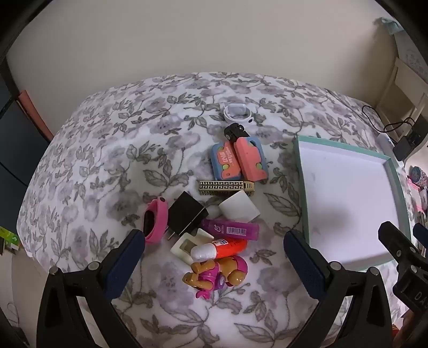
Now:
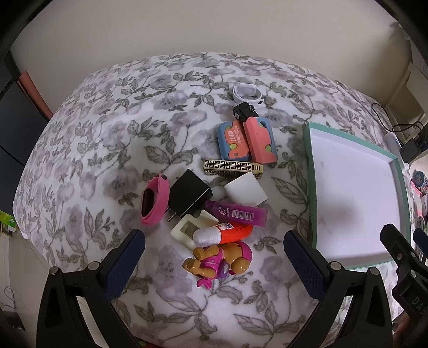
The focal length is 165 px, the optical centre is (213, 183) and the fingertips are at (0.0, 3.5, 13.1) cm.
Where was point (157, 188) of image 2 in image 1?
[157, 210]
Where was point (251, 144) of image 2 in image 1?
[241, 163]
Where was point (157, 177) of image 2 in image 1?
[156, 200]
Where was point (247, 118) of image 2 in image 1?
[237, 138]
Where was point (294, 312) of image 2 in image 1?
[293, 319]
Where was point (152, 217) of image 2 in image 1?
[154, 236]
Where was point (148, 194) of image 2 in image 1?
[148, 215]
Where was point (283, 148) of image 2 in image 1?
[274, 163]
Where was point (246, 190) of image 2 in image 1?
[239, 208]
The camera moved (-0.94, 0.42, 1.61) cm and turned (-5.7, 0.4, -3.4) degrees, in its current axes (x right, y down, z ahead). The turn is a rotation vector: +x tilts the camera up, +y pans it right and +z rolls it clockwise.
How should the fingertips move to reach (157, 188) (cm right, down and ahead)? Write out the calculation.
Match in image 1: (157, 210)
Lens distortion: small
Corrected for the turn = (157, 210) rotated by (5.7, -0.4, 3.4) degrees = (155, 190)
Parallax in x = 155 - 157 = -2 px, too small to triangulate
Depth by eye ~ 20.0 cm
Right of the camera ~ -7.1 cm
Down from the camera ~ 0.6 cm
Offset = (right, down, depth) - fingertips = (-7.1, 0.6, 20.0) - (0.0, 3.5, 13.1) = (-7.1, -2.9, 6.9) cm
Between the fingers? no
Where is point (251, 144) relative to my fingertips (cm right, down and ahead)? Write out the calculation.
Match in image 1: (241, 163)
Lens distortion: small
Corrected for the turn = (241, 163) rotated by (5.7, -0.4, 3.4) degrees = (242, 148)
Parallax in x = 242 - 251 = -9 px, too small to triangulate
Depth by eye ~ 22.1 cm
Right of the camera ~ 5.3 cm
Down from the camera ~ -5.5 cm
Offset = (right, down, depth) - fingertips = (5.3, -5.5, 22.1) - (0.0, 3.5, 13.1) = (5.3, -9.0, 9.0) cm
Between the fingers? no
